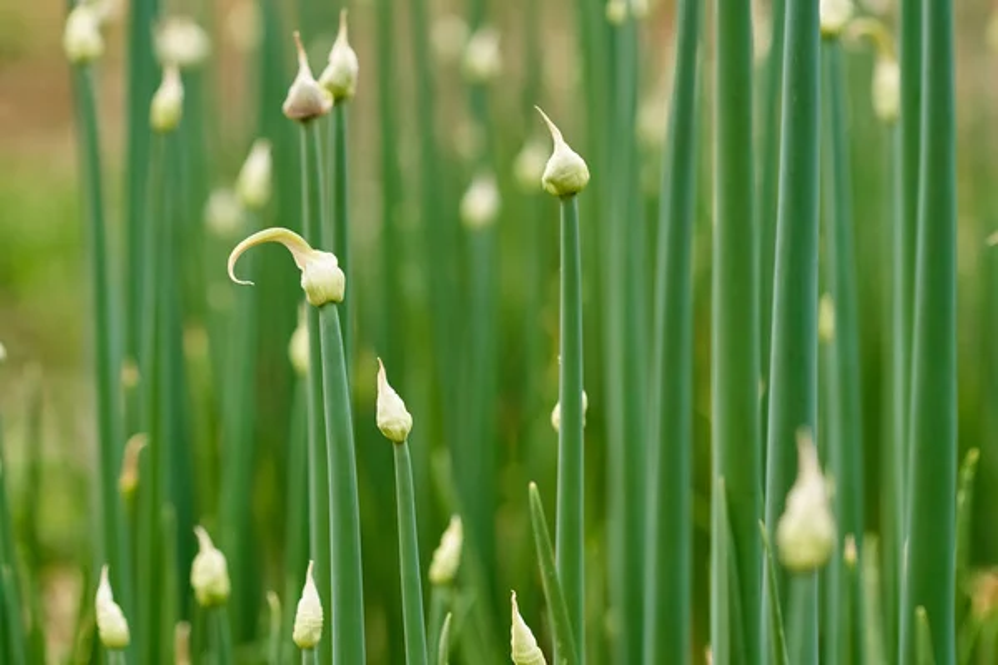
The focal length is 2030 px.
the white flower bud at (807, 514) depth from viewpoint - 25 inches
the white flower bud at (807, 514) ↔ the curved dried bud sheath at (306, 263) distance - 9 inches
